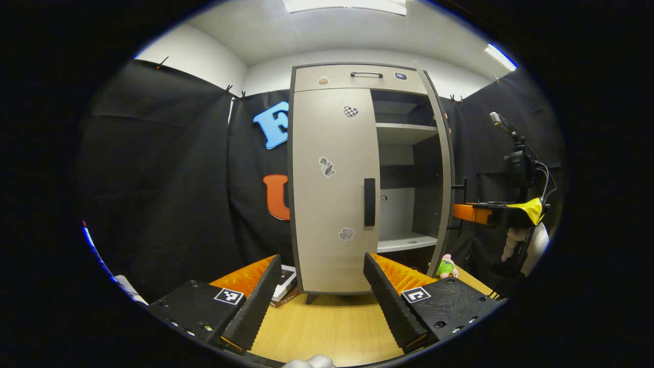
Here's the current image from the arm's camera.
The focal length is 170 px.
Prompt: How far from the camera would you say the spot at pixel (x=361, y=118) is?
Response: about 43.5 cm

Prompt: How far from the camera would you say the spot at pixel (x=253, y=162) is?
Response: about 93.7 cm

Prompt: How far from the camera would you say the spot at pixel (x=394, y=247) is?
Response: about 48.0 cm

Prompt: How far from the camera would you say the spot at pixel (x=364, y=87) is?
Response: about 42.9 cm

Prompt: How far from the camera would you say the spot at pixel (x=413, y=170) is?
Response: about 69.5 cm

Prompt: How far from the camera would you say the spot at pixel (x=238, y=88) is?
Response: about 98.6 cm

